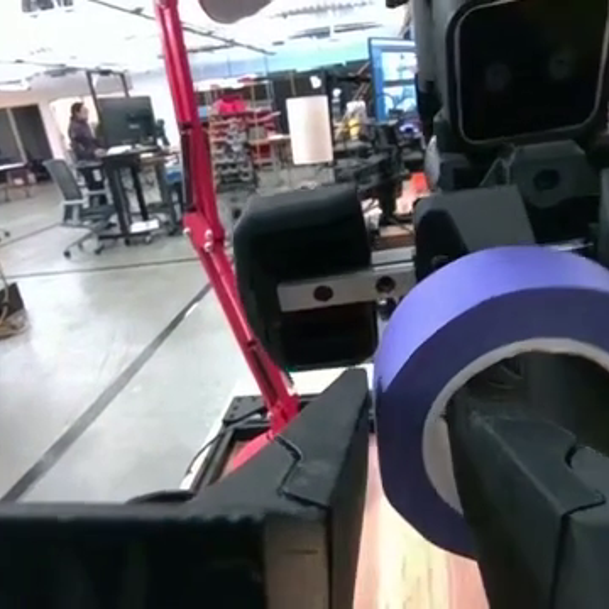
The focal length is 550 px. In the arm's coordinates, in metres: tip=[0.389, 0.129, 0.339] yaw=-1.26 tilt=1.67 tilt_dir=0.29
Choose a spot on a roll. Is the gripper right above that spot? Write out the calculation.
Roll: pixel (542, 322)
Going straight down, the gripper lands at: (409, 404)
Offset right in the picture ≈ 0.024 m
Offset up in the picture ≈ -0.012 m (as if seen from straight overhead; perspective puts the point's pixel above the landing spot)
Picture right, in the arm's axes = (cos(yaw), sin(yaw)) = (cos(-1.26), sin(-1.26)) = (0.306, -0.952)
Picture up, in the arm's axes = (-sin(yaw), cos(yaw)) = (0.952, 0.306)
Move = offset right * picture right + offset up * picture up = 0.024 * (0.306, -0.952) + (-0.012) * (0.952, 0.306) = (-0.004, -0.027) m
Goal = tip + move = (0.389, 0.129) + (-0.004, -0.027) = (0.385, 0.102) m
Length of the move = sqrt((-0.004)^2 + (-0.027)^2) = 0.027 m
Lined up (within 0.02 m)? 0.027 >= 0.02, so no
